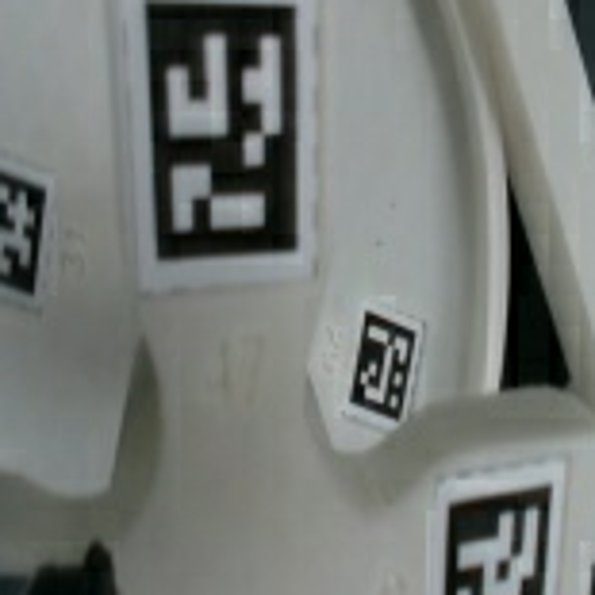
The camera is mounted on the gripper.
depth reading for point x=32, y=193: 0.19 meters
point x=458, y=412 or point x=523, y=289 nearer camera: point x=458, y=412
point x=143, y=47 z distance from camera: 0.08 meters
point x=566, y=55 camera depth: 0.19 meters
